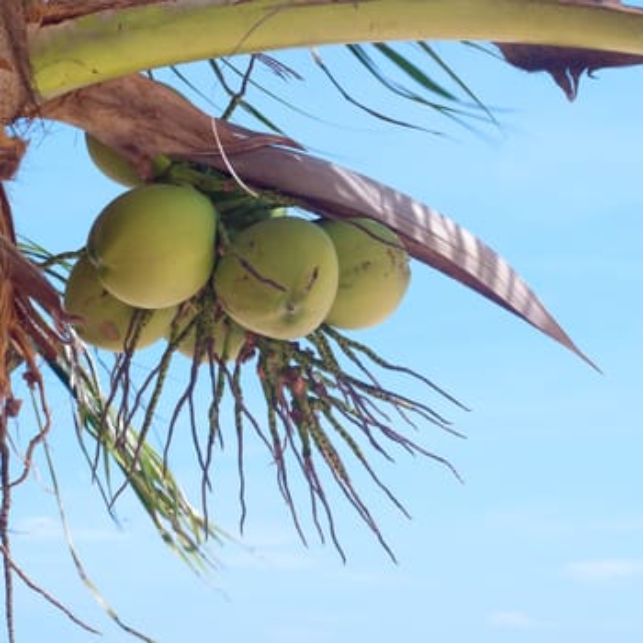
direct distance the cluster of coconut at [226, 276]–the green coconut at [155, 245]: 0.13 m
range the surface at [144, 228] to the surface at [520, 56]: 0.82 m
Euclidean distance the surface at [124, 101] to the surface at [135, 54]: 0.25 m
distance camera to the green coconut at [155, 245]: 3.26 m
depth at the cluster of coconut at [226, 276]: 3.30 m
